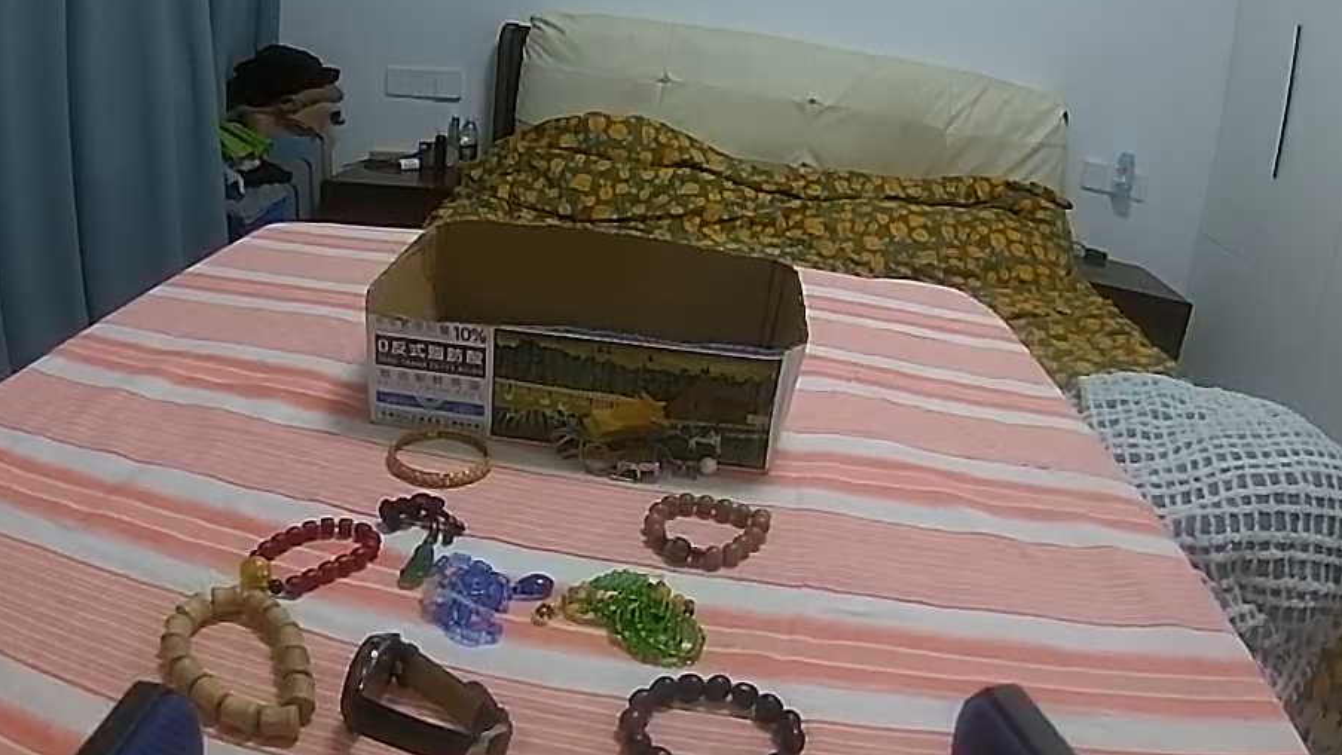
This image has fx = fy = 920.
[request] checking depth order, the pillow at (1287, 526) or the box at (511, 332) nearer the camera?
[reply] The box.
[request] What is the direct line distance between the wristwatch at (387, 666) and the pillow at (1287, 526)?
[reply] Around 102.3cm.
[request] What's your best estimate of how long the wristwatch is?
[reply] Around 7.0cm.
